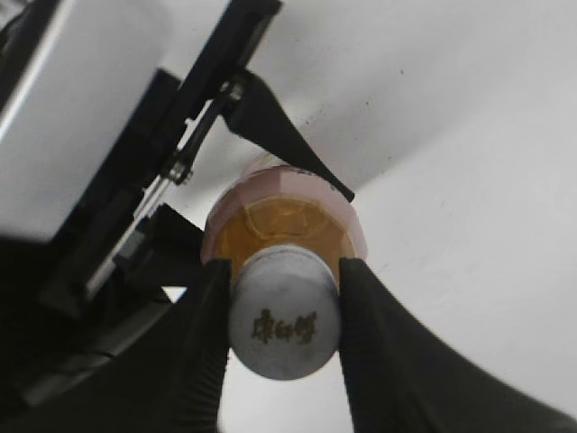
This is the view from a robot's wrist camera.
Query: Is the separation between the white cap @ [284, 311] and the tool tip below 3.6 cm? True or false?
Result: true
